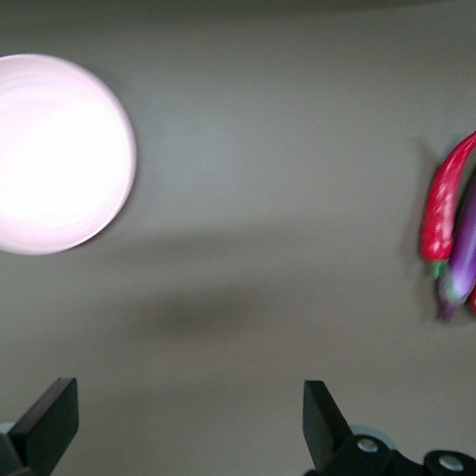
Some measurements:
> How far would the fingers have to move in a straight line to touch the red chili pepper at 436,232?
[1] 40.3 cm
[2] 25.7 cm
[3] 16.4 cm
[1] 40.3 cm
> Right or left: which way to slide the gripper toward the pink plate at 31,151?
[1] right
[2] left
[2] left
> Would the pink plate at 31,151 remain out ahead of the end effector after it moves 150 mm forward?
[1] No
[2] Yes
[2] Yes
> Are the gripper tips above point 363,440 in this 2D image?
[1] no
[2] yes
[2] yes
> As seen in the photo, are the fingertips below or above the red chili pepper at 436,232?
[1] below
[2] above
[1] below
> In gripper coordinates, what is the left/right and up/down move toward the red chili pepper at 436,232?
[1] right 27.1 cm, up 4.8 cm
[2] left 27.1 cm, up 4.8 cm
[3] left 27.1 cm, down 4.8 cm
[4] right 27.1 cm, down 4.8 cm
[1] right 27.1 cm, up 4.8 cm
